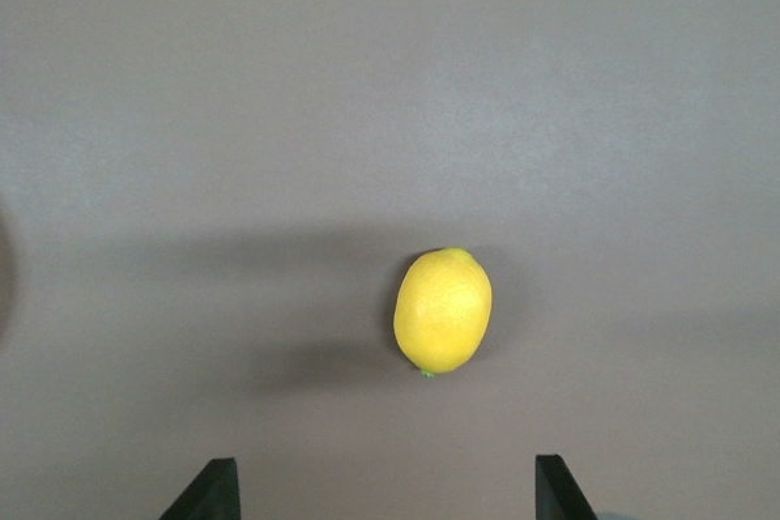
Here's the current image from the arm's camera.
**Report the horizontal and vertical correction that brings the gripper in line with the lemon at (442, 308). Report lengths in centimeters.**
2.5 cm right / 2.3 cm up

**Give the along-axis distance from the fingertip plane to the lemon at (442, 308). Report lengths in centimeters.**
~15.4 cm

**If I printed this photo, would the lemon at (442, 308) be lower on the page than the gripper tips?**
no

